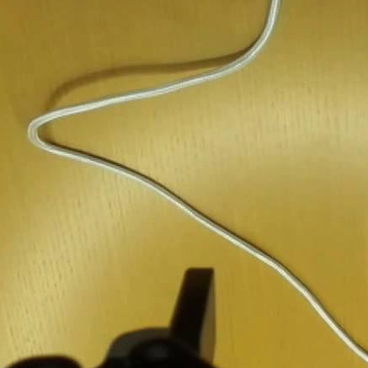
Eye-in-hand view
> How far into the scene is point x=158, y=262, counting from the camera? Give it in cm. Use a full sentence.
The camera sees point x=158, y=262 at a depth of 52.8 centimeters.
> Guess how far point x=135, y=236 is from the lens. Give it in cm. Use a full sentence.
Looking through the camera, point x=135, y=236 is about 52.2 centimeters away.
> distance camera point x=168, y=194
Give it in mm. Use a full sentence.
Point x=168, y=194 has a depth from the camera of 505 millimeters.
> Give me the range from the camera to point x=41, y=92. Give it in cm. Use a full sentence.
Relative to the camera, point x=41, y=92 sits at a depth of 49.1 centimeters.
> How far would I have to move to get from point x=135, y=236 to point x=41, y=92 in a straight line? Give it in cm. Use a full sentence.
The actual distance between point x=135, y=236 and point x=41, y=92 is close to 13.6 centimeters.
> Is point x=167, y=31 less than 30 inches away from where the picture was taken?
Yes
